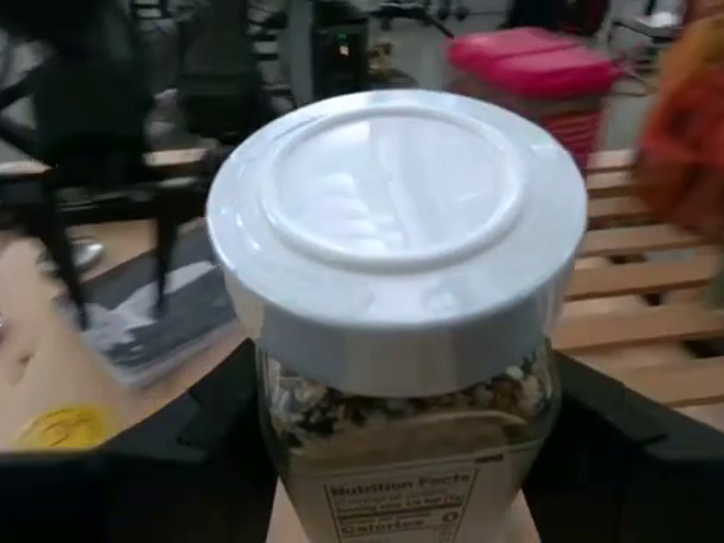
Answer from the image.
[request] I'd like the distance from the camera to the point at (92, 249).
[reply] 19.9 in
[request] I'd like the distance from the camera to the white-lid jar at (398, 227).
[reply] 2.4 in
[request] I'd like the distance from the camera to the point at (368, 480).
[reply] 2.9 in
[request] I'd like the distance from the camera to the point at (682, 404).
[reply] 14.5 in
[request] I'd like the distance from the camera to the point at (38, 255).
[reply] 19.8 in
